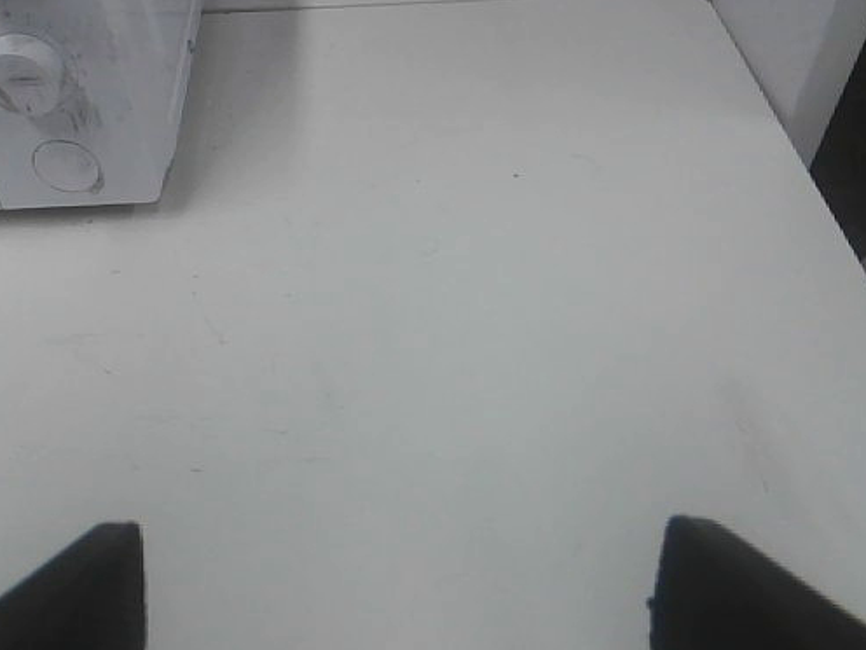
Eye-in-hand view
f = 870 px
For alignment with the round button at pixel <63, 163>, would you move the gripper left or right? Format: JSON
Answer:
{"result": "left"}
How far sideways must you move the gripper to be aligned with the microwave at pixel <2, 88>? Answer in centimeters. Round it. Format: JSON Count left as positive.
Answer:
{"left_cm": 19}
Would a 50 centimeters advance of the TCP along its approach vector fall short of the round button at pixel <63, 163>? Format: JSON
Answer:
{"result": false}
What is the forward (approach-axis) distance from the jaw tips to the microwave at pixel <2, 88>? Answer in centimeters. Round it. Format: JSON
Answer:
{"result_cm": 35}
